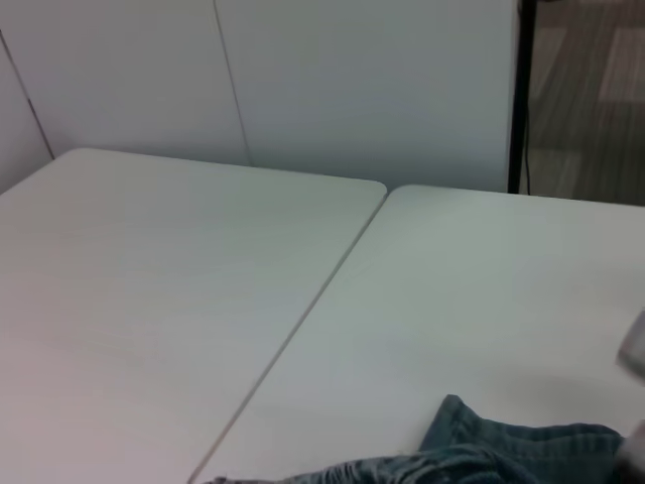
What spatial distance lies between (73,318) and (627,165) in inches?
63.14

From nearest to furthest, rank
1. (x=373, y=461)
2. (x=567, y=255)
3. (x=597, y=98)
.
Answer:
1. (x=373, y=461)
2. (x=567, y=255)
3. (x=597, y=98)

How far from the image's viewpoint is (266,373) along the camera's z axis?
0.585 m

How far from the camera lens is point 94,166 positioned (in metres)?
1.001

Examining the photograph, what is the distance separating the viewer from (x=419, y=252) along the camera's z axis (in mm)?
702

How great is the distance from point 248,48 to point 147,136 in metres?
0.256

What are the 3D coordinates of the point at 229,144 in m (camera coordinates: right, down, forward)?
(-0.133, -0.153, 0.942)

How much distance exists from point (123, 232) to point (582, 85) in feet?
6.285

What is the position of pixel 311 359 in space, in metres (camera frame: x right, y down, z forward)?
(-0.004, 0.110, 0.590)

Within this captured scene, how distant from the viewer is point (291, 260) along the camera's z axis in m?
0.724

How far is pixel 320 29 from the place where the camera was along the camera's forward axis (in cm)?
77.8

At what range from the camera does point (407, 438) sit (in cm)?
50.5

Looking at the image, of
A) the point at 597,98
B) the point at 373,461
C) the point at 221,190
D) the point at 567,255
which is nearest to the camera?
the point at 373,461

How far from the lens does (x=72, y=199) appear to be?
0.920 m

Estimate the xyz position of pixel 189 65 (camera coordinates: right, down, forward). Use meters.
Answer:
(-0.180, -0.257, 0.882)

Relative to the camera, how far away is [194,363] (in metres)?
0.607

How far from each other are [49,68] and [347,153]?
19.51 inches

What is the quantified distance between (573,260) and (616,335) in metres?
0.111

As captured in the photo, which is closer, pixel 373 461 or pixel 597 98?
pixel 373 461

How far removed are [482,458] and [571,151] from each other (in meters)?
1.601

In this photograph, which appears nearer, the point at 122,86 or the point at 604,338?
the point at 604,338

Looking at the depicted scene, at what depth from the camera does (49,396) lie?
1.958ft
